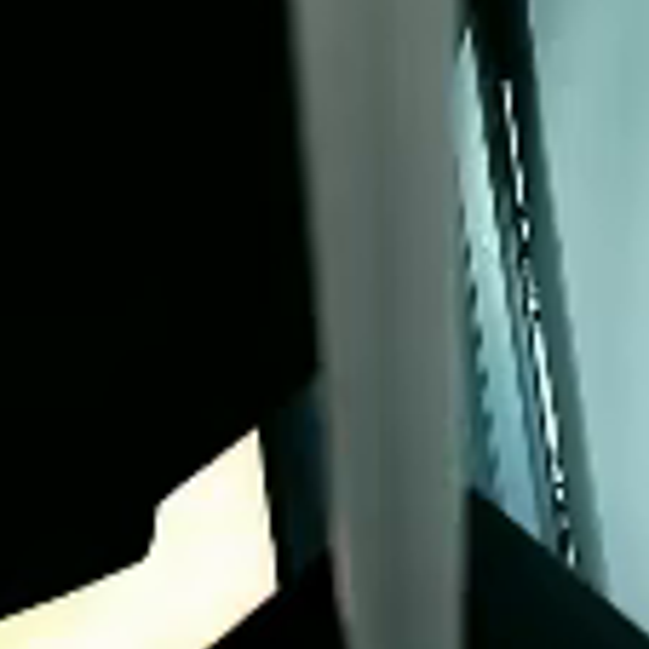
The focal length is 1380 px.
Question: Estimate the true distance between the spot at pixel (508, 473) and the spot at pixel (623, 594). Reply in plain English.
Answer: Close to 4.0 cm.

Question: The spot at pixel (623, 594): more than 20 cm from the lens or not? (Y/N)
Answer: Y

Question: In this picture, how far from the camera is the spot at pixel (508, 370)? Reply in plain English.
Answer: Maybe 32.0 cm.

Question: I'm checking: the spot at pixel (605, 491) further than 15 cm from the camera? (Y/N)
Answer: Y

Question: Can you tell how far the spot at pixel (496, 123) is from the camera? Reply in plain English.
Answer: That's 32.5 cm.

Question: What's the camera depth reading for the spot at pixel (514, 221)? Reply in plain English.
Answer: Its depth is about 32.5 cm.

